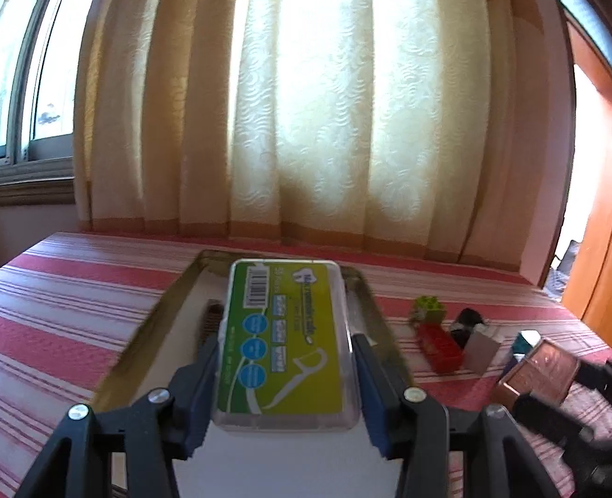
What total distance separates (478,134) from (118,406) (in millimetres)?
689

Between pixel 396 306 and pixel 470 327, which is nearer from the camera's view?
pixel 470 327

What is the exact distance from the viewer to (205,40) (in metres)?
0.35

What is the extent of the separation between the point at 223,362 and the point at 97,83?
563 millimetres

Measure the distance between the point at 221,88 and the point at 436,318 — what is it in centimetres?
45.3

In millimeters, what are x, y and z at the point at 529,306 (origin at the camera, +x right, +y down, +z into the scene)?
(467, 107, 447)

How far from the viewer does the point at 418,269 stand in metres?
0.53

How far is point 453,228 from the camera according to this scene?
0.57 m

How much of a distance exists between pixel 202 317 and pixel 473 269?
60.4 centimetres

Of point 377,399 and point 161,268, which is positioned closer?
point 377,399

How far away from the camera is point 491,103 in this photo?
1.492 feet

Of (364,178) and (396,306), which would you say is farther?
(364,178)

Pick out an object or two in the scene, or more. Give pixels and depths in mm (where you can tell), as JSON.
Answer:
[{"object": "clear plastic floss-pick box", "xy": [283, 346]}, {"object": "red brick", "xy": [439, 348], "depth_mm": 257}]

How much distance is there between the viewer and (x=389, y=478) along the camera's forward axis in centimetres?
13.3

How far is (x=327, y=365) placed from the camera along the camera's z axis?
0.310ft

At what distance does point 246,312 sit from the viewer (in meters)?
0.11

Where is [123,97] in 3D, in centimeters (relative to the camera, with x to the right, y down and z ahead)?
(-30.2, -26.6, 36.0)

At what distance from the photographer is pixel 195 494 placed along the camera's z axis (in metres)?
0.10
